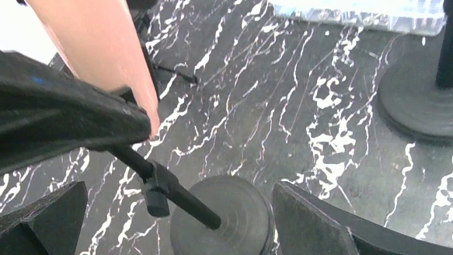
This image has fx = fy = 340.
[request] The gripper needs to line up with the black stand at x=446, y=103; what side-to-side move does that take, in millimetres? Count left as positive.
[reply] -241
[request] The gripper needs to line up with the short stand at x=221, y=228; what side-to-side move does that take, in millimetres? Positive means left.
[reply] -45
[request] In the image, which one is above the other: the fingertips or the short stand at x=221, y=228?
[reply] The fingertips.
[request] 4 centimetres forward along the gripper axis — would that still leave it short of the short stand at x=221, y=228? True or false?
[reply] True.
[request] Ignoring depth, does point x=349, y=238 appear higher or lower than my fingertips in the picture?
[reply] Lower.
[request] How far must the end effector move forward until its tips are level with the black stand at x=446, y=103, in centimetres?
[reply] 13.7
